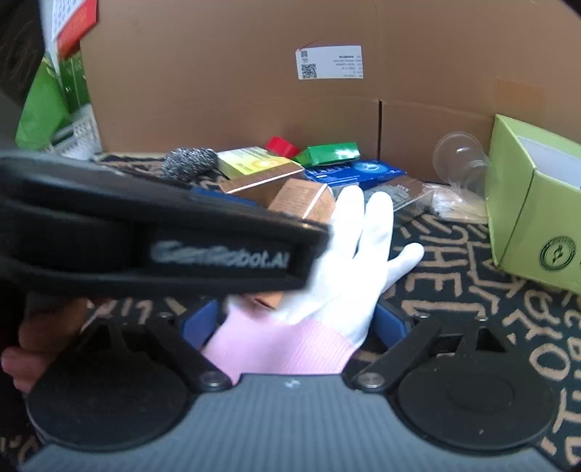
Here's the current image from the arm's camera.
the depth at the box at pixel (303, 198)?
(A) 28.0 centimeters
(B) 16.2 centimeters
B

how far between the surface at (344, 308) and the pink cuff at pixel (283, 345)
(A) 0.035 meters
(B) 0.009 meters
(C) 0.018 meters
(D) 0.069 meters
A

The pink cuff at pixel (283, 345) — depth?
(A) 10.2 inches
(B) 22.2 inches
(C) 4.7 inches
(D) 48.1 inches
C

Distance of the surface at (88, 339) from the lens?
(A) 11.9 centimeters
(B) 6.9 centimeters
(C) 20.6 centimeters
B

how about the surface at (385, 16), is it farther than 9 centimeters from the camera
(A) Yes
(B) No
A

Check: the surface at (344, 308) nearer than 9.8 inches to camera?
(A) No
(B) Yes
B

